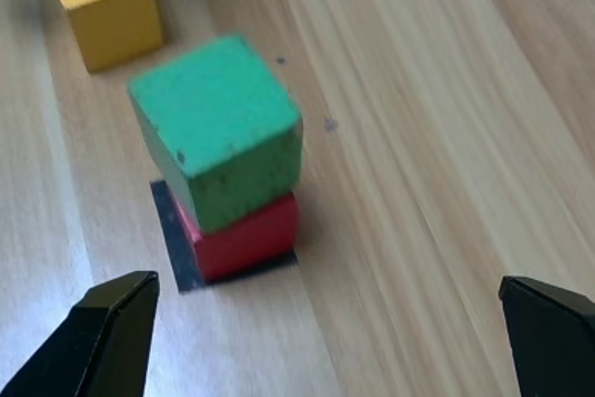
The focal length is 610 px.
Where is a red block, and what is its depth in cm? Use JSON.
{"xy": [265, 234], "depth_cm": 22.6}
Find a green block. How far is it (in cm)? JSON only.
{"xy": [220, 123], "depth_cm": 17.8}
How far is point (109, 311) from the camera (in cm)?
10.0
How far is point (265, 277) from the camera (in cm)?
24.5
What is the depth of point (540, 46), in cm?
29.7
